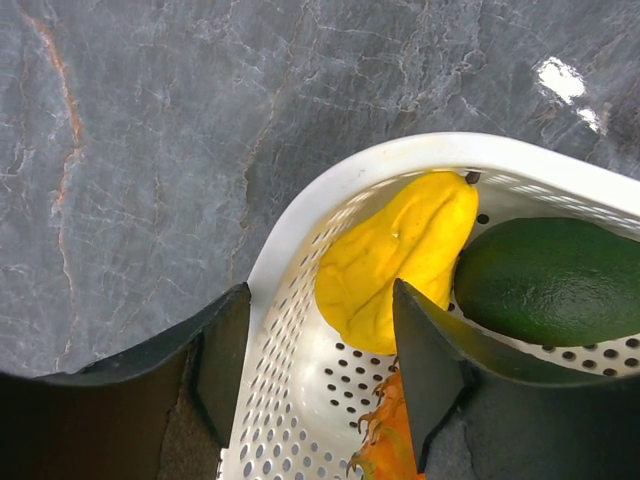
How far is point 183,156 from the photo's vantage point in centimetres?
23.5

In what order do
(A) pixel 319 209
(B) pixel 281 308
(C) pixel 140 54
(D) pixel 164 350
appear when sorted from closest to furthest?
1. (D) pixel 164 350
2. (A) pixel 319 209
3. (B) pixel 281 308
4. (C) pixel 140 54

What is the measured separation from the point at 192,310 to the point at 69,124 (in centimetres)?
14.1

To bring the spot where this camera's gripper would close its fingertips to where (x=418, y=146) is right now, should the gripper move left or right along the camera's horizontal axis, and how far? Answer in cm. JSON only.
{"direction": "right", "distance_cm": 3.1}

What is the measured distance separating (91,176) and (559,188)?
26.1cm

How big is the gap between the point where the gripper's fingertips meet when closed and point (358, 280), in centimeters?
2.7

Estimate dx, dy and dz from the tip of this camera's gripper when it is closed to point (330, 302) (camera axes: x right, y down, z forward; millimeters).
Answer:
(4, 9, 29)

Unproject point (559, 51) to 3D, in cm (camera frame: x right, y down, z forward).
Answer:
(10.9, -8.9, 18.1)

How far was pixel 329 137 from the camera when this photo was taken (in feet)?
0.703

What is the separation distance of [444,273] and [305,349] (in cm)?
11.6

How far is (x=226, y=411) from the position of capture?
0.111 metres

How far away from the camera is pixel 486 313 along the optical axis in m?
0.172

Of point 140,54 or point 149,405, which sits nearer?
point 149,405

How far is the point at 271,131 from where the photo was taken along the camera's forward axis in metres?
0.220

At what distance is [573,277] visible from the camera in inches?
6.18

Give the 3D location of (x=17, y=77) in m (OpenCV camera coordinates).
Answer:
(-0.191, -0.102, 0.240)

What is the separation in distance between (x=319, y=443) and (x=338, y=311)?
134 mm

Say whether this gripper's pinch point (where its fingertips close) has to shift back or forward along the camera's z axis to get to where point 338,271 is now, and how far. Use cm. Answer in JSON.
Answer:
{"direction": "forward", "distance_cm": 2.8}

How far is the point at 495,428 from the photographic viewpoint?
0.061 m

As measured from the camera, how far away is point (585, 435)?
4.5 centimetres

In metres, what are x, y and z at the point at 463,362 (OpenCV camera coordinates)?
(0.027, 0.023, 0.075)

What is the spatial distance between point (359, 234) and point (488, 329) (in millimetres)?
74

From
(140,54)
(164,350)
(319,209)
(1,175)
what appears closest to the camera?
(164,350)

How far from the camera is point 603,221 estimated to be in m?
0.167

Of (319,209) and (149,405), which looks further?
(319,209)

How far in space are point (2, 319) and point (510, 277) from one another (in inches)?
14.40

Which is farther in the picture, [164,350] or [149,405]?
[164,350]
